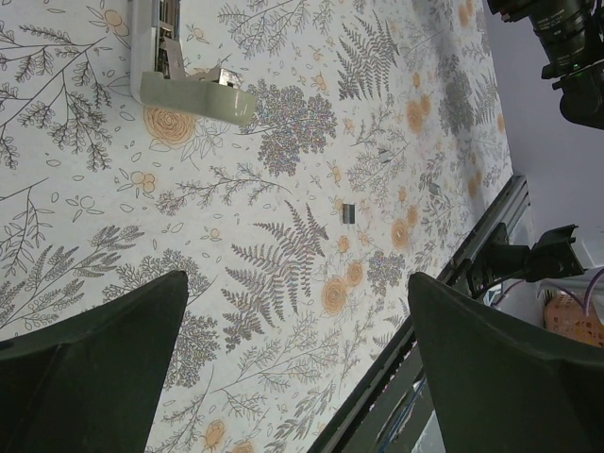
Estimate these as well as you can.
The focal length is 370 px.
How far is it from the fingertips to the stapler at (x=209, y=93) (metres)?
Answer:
0.097 m.
